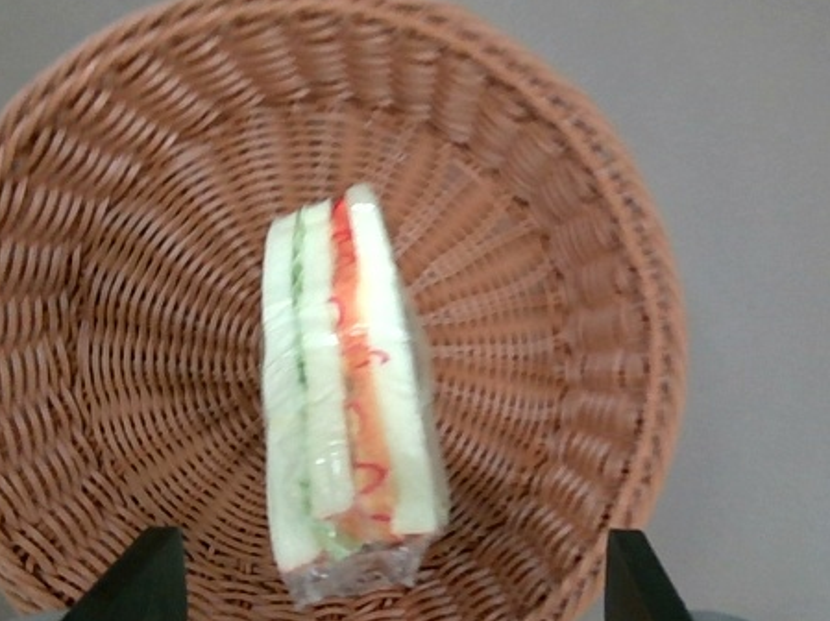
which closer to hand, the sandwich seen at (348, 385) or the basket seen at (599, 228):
the sandwich
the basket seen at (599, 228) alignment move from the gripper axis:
right 0.072 m; up 0.064 m
